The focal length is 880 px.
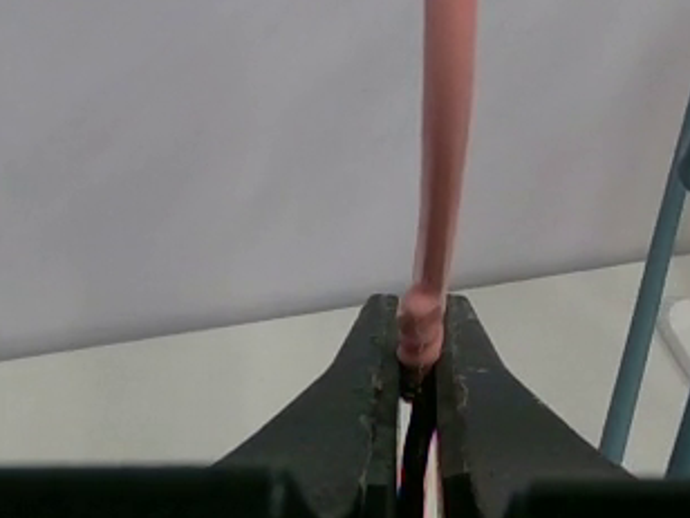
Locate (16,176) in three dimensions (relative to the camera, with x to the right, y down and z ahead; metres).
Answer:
(-0.198, -0.051, 0.549)

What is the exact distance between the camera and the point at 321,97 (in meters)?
0.54

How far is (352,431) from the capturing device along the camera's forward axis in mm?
90

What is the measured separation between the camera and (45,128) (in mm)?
525

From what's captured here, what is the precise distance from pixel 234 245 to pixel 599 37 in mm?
288

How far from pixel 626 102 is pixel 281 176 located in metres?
0.24

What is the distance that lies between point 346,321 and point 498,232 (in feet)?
0.46

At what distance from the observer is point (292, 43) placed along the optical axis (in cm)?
50.6

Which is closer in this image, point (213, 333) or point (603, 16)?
point (603, 16)

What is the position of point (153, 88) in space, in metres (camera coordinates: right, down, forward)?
(-0.110, -0.099, 0.516)

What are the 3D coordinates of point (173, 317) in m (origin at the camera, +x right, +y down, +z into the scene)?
(-0.128, 0.043, 0.681)

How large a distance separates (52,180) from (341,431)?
0.50 meters

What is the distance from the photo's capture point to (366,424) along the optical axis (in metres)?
0.09

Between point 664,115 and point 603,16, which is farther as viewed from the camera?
point 664,115

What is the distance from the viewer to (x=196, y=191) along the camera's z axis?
584 mm

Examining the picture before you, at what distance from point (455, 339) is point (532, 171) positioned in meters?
0.53

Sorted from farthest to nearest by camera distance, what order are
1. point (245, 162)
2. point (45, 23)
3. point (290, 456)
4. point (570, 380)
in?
point (570, 380) > point (245, 162) > point (45, 23) > point (290, 456)

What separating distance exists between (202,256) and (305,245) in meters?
0.07

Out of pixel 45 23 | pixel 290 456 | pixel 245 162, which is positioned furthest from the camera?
pixel 245 162

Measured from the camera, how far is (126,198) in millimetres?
580

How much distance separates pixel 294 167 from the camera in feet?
1.91

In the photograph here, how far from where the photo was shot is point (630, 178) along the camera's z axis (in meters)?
0.66
